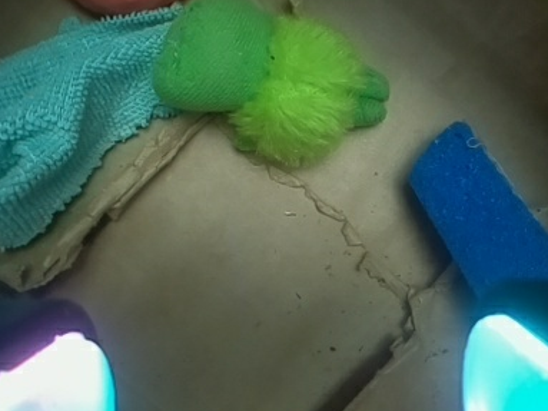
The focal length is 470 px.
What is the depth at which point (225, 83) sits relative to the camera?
0.454 ft

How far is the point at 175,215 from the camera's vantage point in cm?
17.1

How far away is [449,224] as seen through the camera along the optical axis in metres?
0.145

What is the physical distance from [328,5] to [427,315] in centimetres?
11.5

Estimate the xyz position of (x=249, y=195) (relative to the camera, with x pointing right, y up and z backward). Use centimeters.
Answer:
(-0.9, 0.3, -17.1)

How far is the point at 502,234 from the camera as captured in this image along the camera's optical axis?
139mm

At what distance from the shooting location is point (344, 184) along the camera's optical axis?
168 millimetres

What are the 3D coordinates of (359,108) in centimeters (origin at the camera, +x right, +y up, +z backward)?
(2.8, 3.1, -15.2)

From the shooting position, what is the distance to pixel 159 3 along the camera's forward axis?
0.158m

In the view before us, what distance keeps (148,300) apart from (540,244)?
129mm

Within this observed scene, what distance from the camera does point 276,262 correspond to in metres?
0.172

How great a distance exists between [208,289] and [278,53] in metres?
0.086

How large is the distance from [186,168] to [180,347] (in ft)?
0.210

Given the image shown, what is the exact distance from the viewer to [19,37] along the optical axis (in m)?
0.167

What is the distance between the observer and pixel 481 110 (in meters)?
0.163

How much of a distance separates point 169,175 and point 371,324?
3.50 inches

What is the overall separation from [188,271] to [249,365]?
4.0cm

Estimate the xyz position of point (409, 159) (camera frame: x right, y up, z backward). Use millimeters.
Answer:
(48, 16, -166)
